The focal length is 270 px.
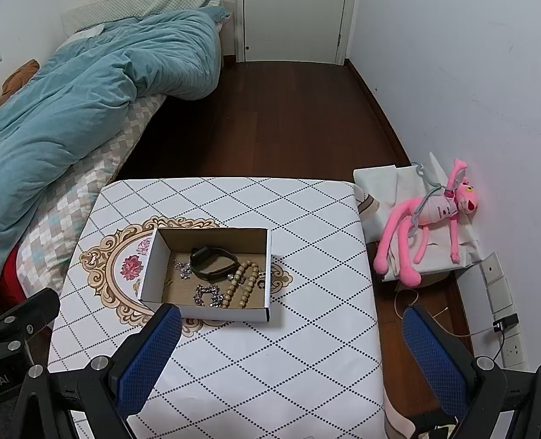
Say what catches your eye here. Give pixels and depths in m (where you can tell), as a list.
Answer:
- black bracelet (212, 267)
- beads (248, 283): 0.401 m
- pink plush toy (436, 213): 0.720 m

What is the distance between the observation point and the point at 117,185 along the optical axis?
0.543m

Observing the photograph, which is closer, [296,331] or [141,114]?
[296,331]

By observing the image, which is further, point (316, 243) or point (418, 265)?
point (418, 265)

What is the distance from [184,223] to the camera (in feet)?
1.569

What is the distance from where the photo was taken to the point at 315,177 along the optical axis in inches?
46.56

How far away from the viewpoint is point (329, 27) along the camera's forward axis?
172.2 centimetres

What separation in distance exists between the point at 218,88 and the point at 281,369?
72.68 inches

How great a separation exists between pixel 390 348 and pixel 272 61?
2268mm

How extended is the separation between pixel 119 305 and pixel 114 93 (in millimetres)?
544

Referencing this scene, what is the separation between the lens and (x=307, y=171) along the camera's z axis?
1.205 m

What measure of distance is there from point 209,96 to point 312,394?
179.4 centimetres

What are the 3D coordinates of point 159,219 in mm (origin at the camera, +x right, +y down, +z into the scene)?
(-215, -1, 484)

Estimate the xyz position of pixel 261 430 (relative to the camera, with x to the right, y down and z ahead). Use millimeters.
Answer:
(-19, 283, 275)

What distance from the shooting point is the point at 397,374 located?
0.678 meters

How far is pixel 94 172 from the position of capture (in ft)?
1.830

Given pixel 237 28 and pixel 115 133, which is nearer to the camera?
pixel 115 133

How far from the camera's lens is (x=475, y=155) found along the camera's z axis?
639 millimetres
